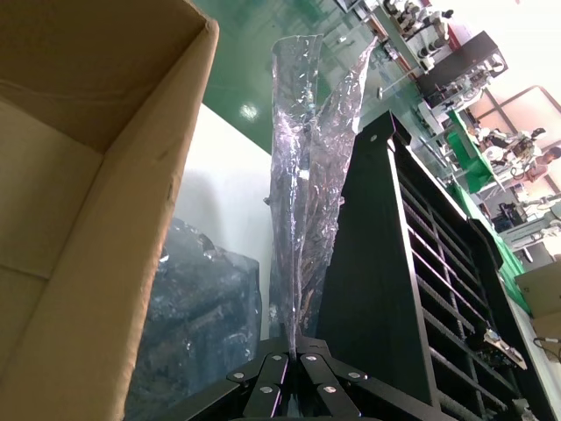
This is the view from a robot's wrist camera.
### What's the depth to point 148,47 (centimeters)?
22.5 centimeters.

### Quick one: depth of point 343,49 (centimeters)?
448.7 centimeters.

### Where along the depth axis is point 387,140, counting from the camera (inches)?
16.8 inches.

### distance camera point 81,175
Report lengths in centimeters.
27.6 centimeters.

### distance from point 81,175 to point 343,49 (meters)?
4.797 meters.

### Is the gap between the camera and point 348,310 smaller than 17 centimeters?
No.

